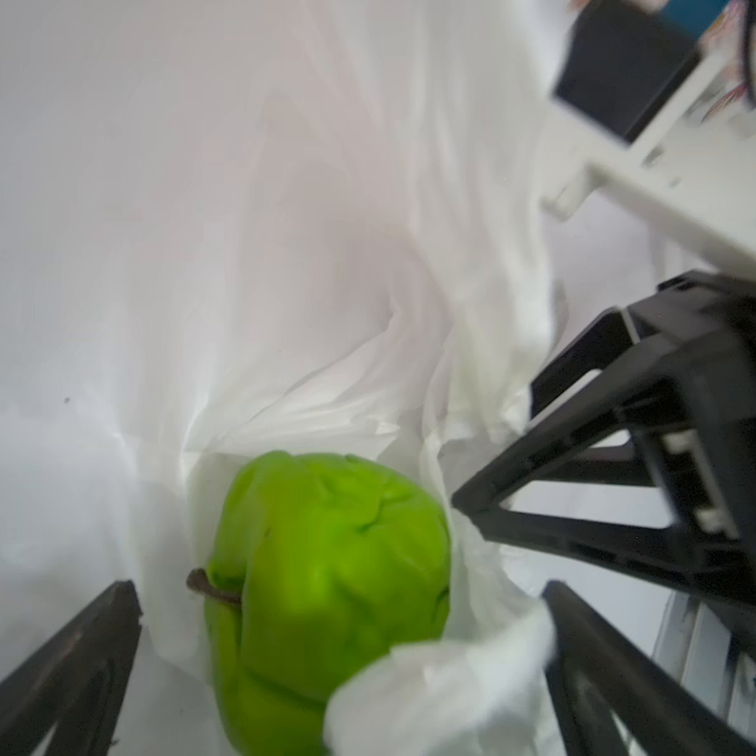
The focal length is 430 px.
Operator: how much to nudge the hand left or right for the green fruit at (313, 631)
Report lengths in cm.
Robot: left by 0.5cm
